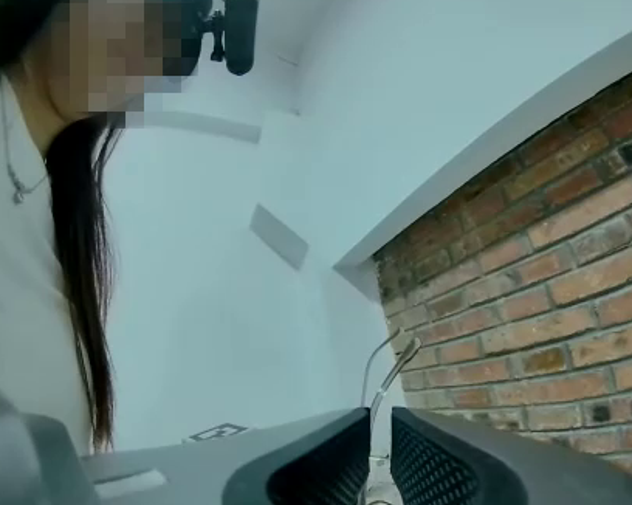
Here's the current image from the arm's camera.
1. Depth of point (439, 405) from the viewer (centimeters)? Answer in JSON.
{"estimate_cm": 45.5}
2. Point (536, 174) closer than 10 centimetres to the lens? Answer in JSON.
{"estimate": false}
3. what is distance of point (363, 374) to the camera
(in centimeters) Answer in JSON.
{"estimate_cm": 60.9}
